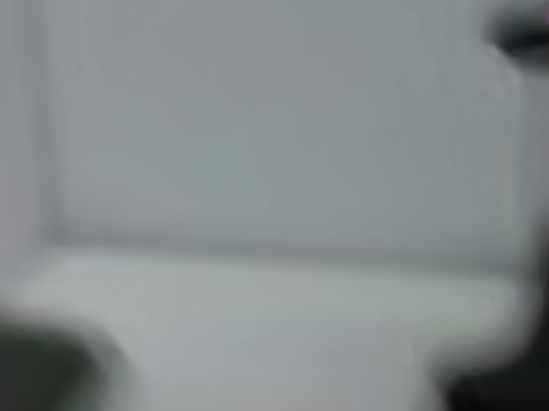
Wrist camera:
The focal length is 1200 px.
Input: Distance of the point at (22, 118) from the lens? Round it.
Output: Maybe 89 centimeters.
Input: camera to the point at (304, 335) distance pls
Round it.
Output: The point at (304, 335) sits about 87 centimeters away.
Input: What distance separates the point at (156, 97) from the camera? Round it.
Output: Estimated at 94 centimeters.
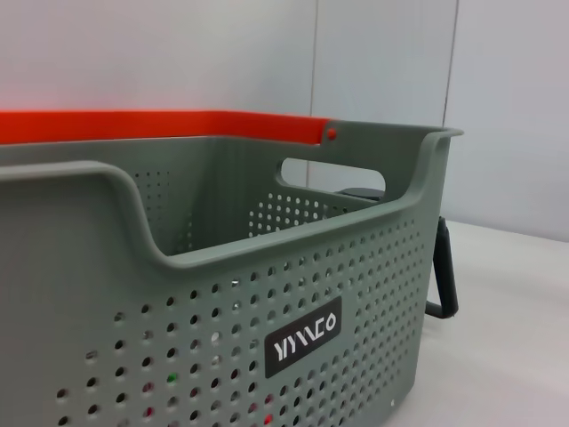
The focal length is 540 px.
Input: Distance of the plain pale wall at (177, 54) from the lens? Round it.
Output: Maybe 49 centimeters.
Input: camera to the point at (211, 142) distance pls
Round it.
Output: The point at (211, 142) sits about 51 centimeters away.
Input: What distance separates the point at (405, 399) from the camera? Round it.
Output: Estimated at 39 centimeters.
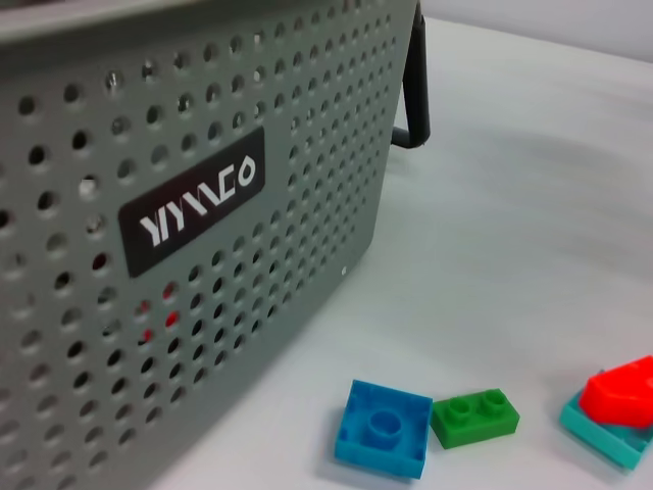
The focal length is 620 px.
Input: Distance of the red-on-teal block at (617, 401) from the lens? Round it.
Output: Maybe 23 centimeters.
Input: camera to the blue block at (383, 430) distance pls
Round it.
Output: The blue block at (383, 430) sits about 23 centimeters away.
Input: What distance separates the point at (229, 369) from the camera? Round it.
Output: Estimated at 22 centimeters.
